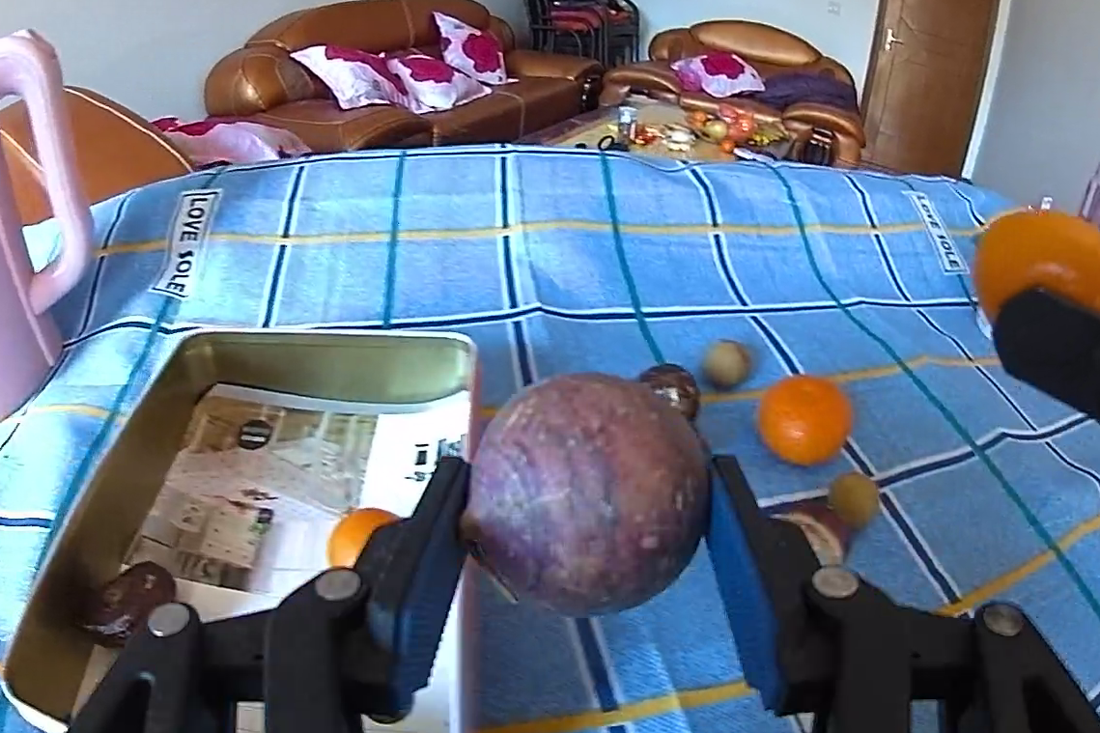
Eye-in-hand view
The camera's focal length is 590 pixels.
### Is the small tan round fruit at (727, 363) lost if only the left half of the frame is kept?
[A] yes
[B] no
A

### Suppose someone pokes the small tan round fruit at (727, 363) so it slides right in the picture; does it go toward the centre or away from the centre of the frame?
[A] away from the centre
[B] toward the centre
A

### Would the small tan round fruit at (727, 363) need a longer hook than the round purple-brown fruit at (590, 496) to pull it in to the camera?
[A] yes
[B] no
A

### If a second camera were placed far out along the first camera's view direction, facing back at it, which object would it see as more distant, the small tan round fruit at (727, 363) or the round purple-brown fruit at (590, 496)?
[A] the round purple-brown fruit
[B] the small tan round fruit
A

